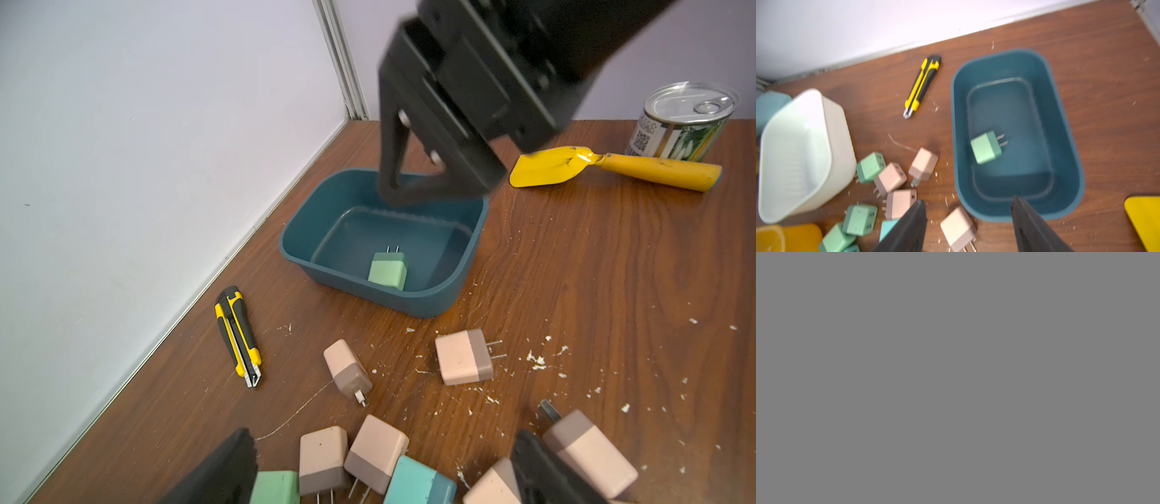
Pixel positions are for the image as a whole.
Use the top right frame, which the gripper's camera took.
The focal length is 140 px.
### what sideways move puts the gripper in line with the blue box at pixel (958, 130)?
Left: 1.1 centimeters

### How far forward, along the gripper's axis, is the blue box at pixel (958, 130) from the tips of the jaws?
14.8 centimeters

